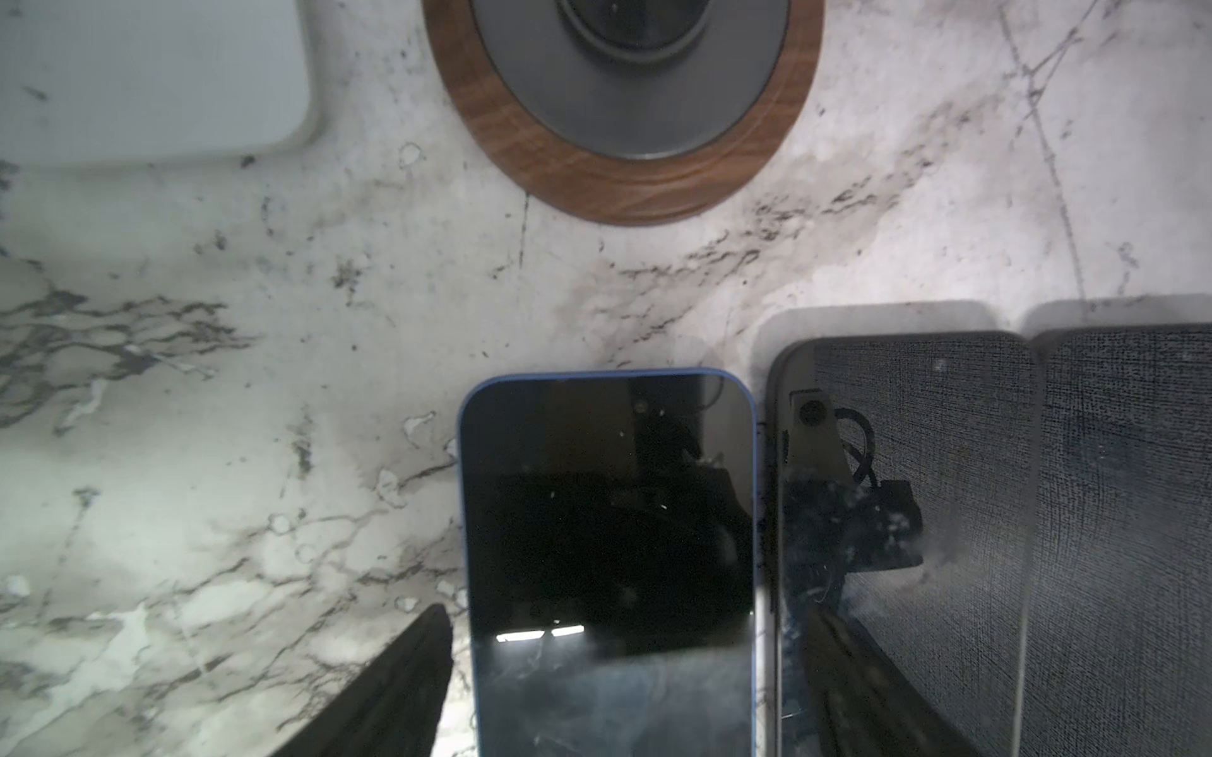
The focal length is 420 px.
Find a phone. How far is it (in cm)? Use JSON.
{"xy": [608, 466], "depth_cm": 10.2}
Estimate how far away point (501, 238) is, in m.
0.104
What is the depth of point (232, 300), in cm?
9.9
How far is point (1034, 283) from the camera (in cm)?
11.9
